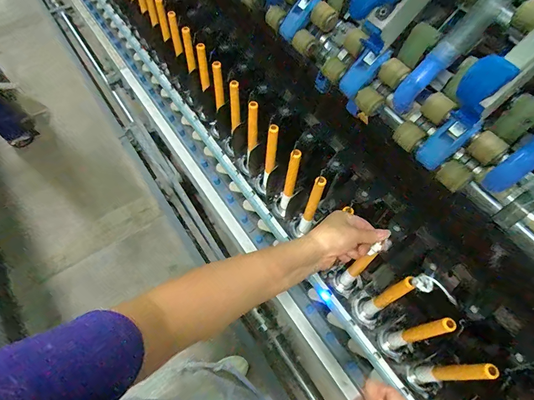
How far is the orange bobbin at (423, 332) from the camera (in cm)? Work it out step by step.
Edges: (381, 346), (455, 322)
Real size ≈ 12.8 cm
Apparent size = √((455 − 381)² + (346 − 322)²) = 78 px
Focal length ≈ 320 px
Distance = focal length × real size / apparent size = 320 × 12.8 / 78 = 52.5 cm
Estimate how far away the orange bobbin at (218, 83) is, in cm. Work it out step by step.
Edges: (216, 60), (220, 107)
Real size ≈ 10.3 cm
Apparent size = √((220 − 216)² + (107 − 60)²) = 47 px
Distance = focal length × real size / apparent size = 320 × 10.3 / 47 = 70.1 cm
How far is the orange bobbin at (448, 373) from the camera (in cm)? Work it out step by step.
Edges: (408, 376), (499, 371)
Real size ≈ 14.1 cm
Apparent size = √((499 − 408)² + (376 − 371)²) = 91 px
Distance = focal length × real size / apparent size = 320 × 14.1 / 91 = 49.6 cm
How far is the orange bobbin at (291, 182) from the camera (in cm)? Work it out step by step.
Edges: (297, 149), (282, 216)
Real size ≈ 14.0 cm
Apparent size = √((297 − 282)² + (216 − 149)²) = 69 px
Distance = focal length × real size / apparent size = 320 × 14.0 / 69 = 64.9 cm
